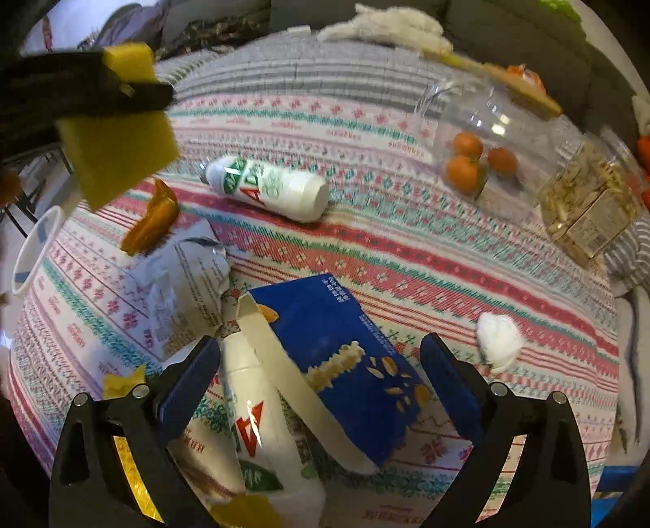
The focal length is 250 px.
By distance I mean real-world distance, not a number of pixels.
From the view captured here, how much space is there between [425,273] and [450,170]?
0.387ft

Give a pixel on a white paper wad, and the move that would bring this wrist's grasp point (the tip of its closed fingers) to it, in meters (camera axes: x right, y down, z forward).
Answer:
[497,341], offset (0.111, 0.009, -0.006)

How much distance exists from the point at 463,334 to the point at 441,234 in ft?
0.267

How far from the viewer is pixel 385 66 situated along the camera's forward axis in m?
0.266

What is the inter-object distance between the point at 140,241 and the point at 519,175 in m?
0.399

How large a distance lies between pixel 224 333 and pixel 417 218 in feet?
0.550

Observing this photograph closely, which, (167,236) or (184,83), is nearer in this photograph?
(167,236)

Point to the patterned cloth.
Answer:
(406, 252)

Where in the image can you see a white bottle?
(259, 414)

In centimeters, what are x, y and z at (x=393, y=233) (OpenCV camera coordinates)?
(5.5, -2.7, 18.3)

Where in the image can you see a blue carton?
(345, 358)

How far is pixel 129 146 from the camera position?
85mm

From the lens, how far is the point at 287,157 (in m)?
0.232

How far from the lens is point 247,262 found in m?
0.175

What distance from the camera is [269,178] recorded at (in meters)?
0.170

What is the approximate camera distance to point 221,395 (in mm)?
128

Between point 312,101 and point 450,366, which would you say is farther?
point 312,101

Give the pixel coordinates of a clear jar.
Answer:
(479, 138)

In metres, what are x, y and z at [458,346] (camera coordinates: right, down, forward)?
(0.089, 0.050, 0.139)

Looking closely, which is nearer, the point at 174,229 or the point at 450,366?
the point at 450,366

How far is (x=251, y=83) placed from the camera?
0.315 m

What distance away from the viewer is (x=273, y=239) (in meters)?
0.183
